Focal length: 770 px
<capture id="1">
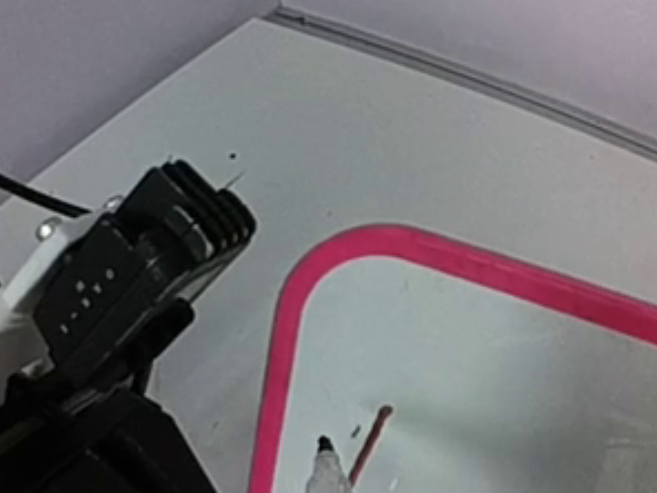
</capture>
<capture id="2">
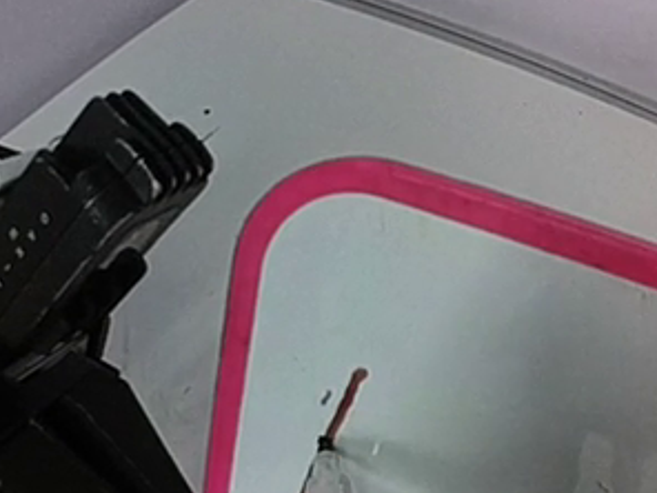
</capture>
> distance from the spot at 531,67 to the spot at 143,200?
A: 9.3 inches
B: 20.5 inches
B: 20.5 inches
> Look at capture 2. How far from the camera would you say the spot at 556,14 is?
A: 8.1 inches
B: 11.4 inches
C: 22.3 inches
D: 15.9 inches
C: 22.3 inches
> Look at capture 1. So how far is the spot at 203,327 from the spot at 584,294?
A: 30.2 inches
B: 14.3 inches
B: 14.3 inches
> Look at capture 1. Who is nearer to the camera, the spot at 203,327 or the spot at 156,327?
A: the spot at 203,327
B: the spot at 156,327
B: the spot at 156,327
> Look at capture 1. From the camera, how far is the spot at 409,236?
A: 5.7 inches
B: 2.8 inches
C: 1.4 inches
A: 5.7 inches
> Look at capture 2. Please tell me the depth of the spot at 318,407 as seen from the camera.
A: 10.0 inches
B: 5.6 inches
B: 5.6 inches
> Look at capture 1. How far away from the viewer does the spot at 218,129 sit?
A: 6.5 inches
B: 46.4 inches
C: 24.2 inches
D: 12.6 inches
C: 24.2 inches
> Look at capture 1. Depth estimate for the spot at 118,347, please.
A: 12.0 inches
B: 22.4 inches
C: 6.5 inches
C: 6.5 inches
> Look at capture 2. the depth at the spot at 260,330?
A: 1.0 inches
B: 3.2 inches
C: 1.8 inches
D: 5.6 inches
D: 5.6 inches
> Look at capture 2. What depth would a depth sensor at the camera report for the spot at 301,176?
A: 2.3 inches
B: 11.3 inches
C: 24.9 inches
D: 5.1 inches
D: 5.1 inches
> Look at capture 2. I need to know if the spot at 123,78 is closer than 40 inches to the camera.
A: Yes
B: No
A: Yes
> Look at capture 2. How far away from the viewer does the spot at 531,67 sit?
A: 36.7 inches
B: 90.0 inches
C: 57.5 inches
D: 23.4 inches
D: 23.4 inches
